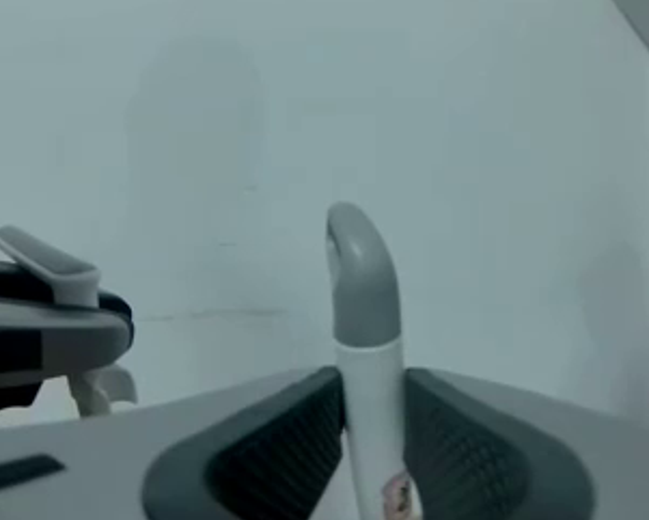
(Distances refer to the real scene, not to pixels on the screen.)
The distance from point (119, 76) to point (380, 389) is 625 millimetres.
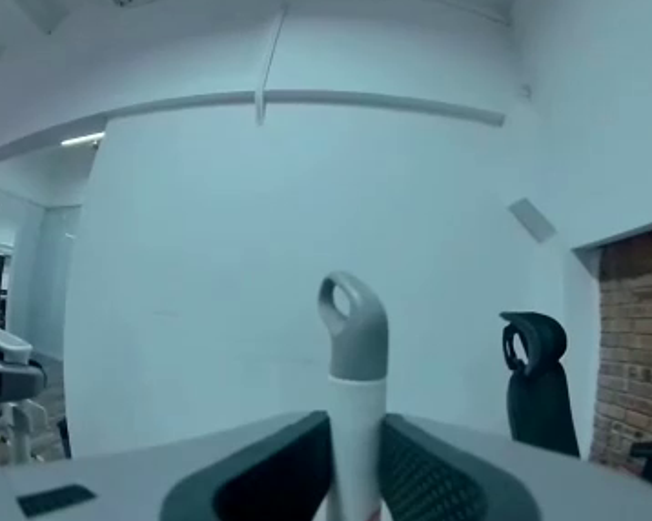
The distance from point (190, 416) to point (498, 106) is 2068 millimetres.
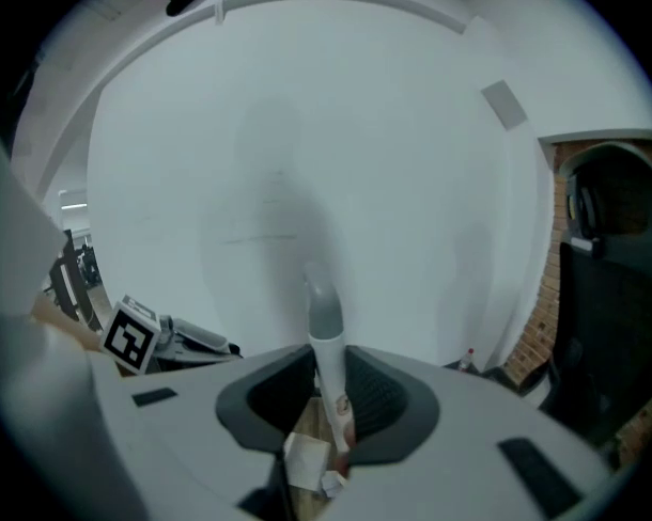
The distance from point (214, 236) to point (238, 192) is 177 millimetres.
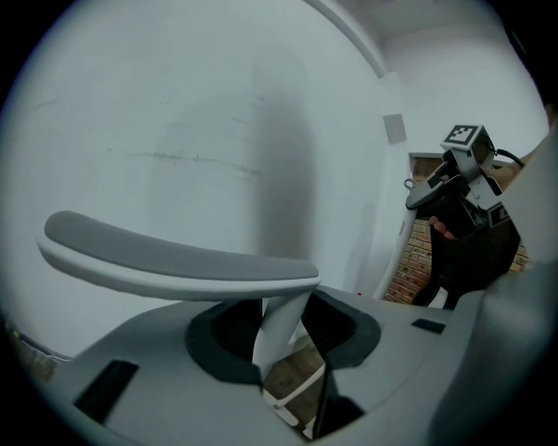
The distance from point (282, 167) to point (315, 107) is 269 millimetres.
